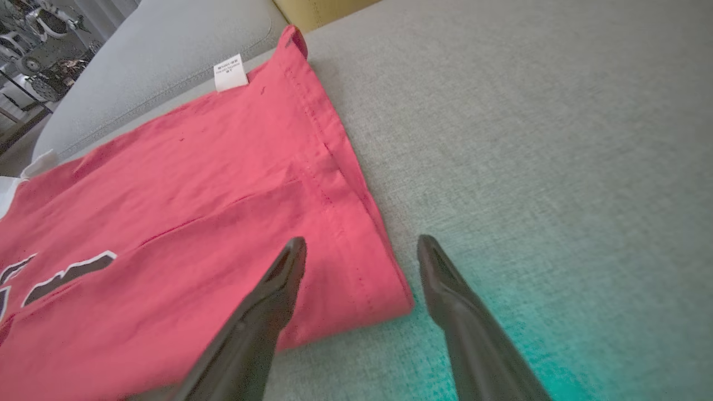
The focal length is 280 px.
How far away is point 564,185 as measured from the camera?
0.365 ft

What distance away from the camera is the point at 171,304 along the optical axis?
0.120m

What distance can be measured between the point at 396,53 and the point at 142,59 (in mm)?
543

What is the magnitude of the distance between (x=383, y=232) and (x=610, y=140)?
10.8cm

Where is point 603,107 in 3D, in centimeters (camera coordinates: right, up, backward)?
(11.8, 5.5, -12.7)

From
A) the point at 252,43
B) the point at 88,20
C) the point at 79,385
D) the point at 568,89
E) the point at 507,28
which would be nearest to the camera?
the point at 79,385

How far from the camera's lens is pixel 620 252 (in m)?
0.094

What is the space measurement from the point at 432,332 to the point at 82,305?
167 millimetres

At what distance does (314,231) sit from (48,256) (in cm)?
18.7

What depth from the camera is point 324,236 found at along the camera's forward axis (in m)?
0.119

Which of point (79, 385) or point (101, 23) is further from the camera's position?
point (101, 23)

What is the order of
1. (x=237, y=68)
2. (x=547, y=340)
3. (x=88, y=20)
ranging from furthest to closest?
(x=88, y=20) → (x=237, y=68) → (x=547, y=340)

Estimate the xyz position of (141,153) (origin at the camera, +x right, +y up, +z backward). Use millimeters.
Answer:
(-168, 55, -210)

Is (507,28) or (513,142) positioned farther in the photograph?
(507,28)

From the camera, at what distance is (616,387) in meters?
0.076

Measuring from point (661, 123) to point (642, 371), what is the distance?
0.109 metres

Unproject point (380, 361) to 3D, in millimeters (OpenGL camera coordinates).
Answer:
(8, -48, -96)

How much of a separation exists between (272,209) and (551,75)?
16.5 cm

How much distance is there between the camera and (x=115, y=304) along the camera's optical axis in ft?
0.419

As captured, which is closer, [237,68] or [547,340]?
[547,340]

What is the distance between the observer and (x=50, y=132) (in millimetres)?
474

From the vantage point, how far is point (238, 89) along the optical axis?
0.721ft

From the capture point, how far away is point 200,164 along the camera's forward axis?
176 millimetres
